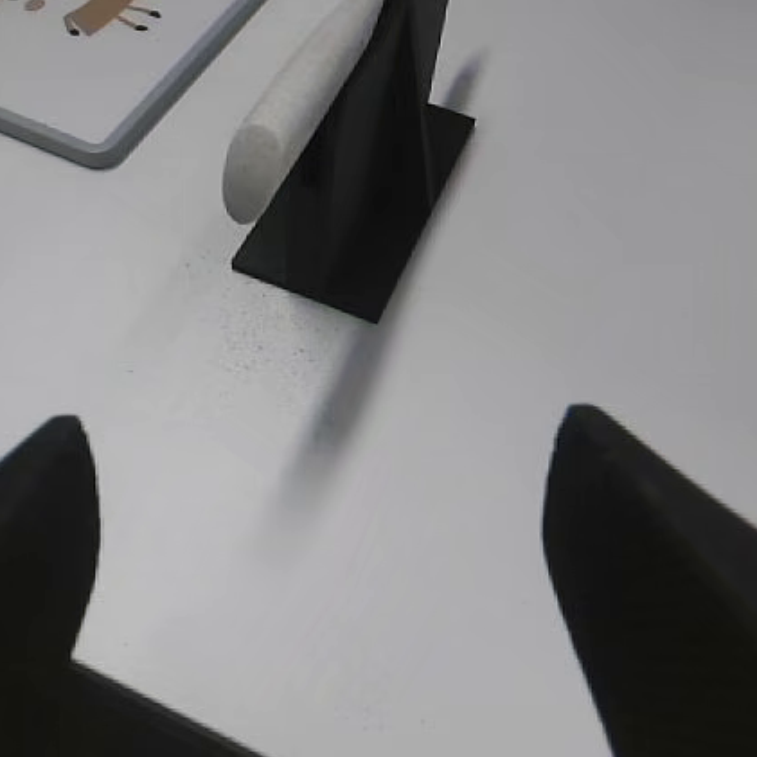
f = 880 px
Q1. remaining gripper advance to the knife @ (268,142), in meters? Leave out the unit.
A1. 0.171

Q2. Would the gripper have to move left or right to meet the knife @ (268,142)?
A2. left

